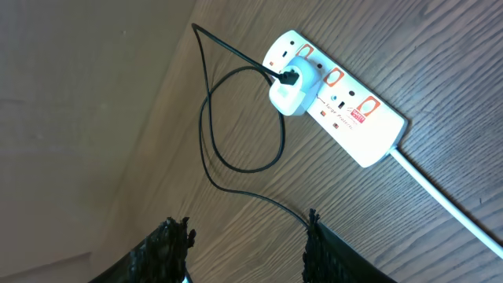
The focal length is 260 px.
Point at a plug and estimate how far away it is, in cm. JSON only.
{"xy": [294, 90], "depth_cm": 30.4}
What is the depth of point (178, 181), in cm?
59.5
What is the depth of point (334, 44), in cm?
33.0
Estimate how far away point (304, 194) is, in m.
0.370
